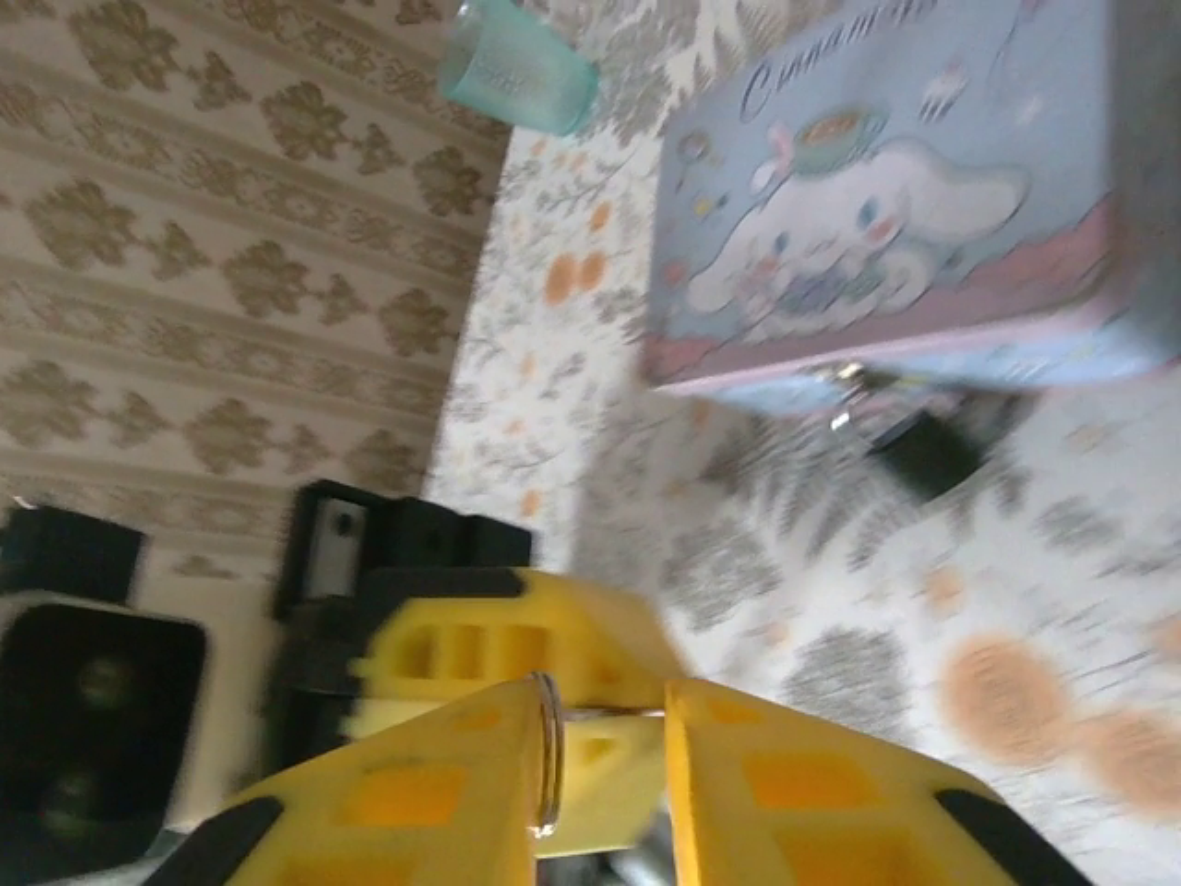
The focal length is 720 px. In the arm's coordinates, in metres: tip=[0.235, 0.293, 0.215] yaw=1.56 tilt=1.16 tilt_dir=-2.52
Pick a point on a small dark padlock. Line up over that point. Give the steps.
Small dark padlock: pixel (929, 449)
Where the gripper would land: (1169, 718)
Error right in the picture ~ -0.038 m
Error up in the picture ~ 0.090 m
Picture right, in the arm's axes = (cos(yaw), sin(yaw)) = (cos(1.56), sin(1.56)) = (0.011, 1.000)
Picture up, in the arm's axes = (-sin(yaw), cos(yaw)) = (-1.000, 0.011)
Move = error right * picture right + error up * picture up = -0.038 * (0.011, 1.000) + 0.090 * (-1.000, 0.011) = (-0.090, -0.037) m
Target = tip + move = (0.235, 0.293) + (-0.090, -0.037) = (0.145, 0.256) m
Distance to move = sqrt((-0.090)**2 + (-0.037)**2) = 0.097 m
Lined up before moving (within 0.02 m)? 0.097 >= 0.02, so no
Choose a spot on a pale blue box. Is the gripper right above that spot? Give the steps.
Pale blue box: pixel (888, 203)
Where the gripper would land: (1169, 718)
Error right in the picture ~ -0.007 m
Error up in the picture ~ 0.149 m
Picture right, in the arm's axes = (cos(yaw), sin(yaw)) = (cos(1.56), sin(1.56)) = (0.011, 1.000)
Picture up, in the arm's axes = (-sin(yaw), cos(yaw)) = (-1.000, 0.011)
Move = error right * picture right + error up * picture up = -0.007 * (0.011, 1.000) + 0.149 * (-1.000, 0.011) = (-0.149, -0.005) m
Target = tip + move = (0.235, 0.293) + (-0.149, -0.005) = (0.086, 0.288) m
Distance to move = sqrt((-0.149)**2 + (-0.005)**2) = 0.149 m
Lined up (within 0.02 m)? 0.149 >= 0.02, so no
